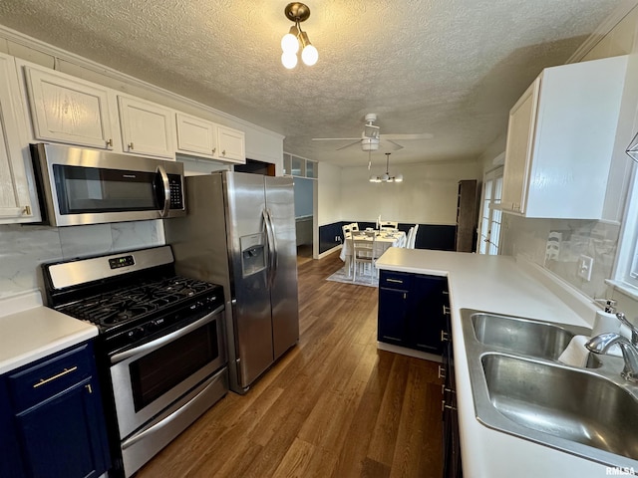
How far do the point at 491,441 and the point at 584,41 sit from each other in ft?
7.17

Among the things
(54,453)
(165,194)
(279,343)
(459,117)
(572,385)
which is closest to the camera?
(572,385)

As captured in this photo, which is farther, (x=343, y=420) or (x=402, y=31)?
(x=343, y=420)

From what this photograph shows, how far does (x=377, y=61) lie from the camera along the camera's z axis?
5.72 ft

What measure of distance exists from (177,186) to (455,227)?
6729mm

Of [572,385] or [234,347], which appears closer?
[572,385]

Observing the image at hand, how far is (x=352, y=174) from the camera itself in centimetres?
773

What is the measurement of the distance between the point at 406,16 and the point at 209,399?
2.66 metres

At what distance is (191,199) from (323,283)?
10.1 ft

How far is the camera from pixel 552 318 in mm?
1406

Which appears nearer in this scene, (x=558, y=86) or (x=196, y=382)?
(x=558, y=86)

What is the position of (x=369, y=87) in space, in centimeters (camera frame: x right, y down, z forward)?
(41, -124, 214)

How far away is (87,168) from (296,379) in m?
2.09

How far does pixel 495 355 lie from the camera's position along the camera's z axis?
1070 millimetres

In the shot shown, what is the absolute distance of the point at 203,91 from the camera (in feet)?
7.23

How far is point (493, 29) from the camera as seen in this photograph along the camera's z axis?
1.42 m

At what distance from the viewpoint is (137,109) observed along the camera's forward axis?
169 centimetres

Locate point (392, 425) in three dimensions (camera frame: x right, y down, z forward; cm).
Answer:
(50, 127, 179)

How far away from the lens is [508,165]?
1907 millimetres

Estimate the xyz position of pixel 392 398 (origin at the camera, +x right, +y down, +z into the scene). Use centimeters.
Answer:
(56, 123, 203)

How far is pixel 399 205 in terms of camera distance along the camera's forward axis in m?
7.38

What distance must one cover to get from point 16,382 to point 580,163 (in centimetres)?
278

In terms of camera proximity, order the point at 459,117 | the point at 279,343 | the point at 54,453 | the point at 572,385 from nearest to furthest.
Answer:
1. the point at 572,385
2. the point at 54,453
3. the point at 279,343
4. the point at 459,117
